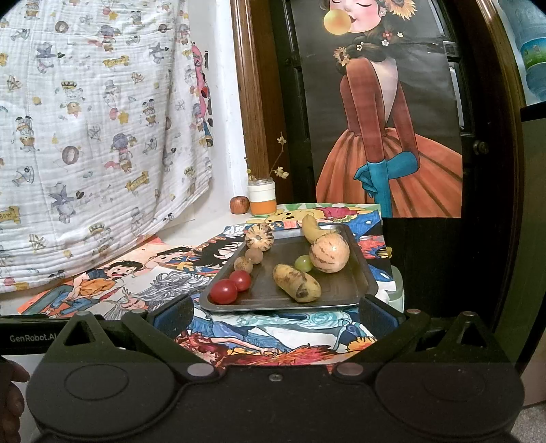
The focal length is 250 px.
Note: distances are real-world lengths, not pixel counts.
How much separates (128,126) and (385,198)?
0.870 meters

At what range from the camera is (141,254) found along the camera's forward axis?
49.5cm

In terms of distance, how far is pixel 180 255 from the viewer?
48.8 cm

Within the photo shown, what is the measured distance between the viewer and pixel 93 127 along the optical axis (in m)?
0.361

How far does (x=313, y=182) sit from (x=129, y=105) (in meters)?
0.740

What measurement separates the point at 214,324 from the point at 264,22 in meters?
1.092

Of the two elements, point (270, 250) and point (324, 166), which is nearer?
point (270, 250)

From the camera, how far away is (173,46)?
51.5 cm

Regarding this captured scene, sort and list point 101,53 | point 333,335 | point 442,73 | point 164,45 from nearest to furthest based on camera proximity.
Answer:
point 333,335 → point 101,53 → point 164,45 → point 442,73

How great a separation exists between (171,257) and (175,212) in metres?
0.155

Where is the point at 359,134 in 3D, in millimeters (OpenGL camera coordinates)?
(313, 374, -869)

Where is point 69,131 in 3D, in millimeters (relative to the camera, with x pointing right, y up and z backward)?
(-371, 184, -315)

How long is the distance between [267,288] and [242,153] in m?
0.635

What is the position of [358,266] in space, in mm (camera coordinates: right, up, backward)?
(106, -43, -315)

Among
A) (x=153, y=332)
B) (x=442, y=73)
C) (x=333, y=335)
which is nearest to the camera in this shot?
(x=153, y=332)

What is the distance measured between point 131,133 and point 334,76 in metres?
0.764

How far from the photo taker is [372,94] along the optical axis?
2.618 ft

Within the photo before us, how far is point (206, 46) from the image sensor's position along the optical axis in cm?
67.8

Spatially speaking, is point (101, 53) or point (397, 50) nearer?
point (101, 53)

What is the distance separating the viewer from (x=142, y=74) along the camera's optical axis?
1.464ft

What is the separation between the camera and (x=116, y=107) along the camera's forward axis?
406mm

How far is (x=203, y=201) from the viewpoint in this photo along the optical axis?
0.745 m

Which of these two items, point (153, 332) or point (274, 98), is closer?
point (153, 332)
